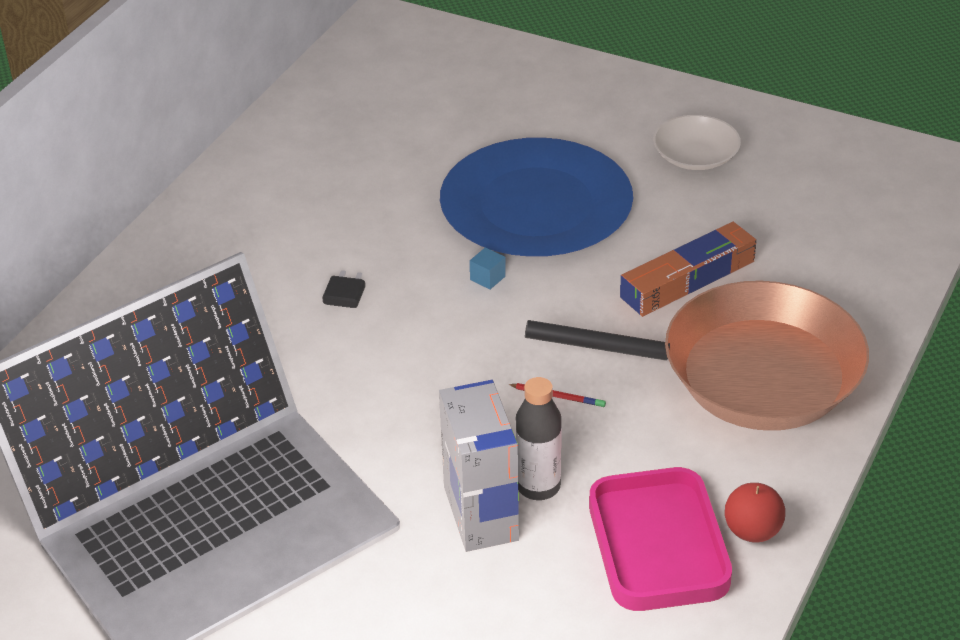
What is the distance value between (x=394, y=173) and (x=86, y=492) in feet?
2.293

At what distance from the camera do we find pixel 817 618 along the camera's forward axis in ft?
9.358

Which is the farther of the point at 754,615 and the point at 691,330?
the point at 691,330

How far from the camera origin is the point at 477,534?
1.963 m

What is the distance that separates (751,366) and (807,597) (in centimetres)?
34.0

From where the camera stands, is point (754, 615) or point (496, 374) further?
point (496, 374)

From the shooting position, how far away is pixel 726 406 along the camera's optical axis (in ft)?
6.993

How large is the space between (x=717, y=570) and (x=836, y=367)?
358 mm

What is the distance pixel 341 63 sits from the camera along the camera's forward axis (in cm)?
269.6

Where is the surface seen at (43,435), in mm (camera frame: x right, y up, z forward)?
(-475, -126, 1971)

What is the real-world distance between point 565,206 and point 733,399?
0.417 meters

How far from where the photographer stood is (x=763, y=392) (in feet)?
7.046

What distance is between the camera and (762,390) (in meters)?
2.150

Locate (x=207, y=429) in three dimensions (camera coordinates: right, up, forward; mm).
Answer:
(-312, -125, 2074)

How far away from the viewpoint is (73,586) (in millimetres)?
1941

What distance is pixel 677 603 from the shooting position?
1.912 metres

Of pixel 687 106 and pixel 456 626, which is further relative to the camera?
pixel 687 106
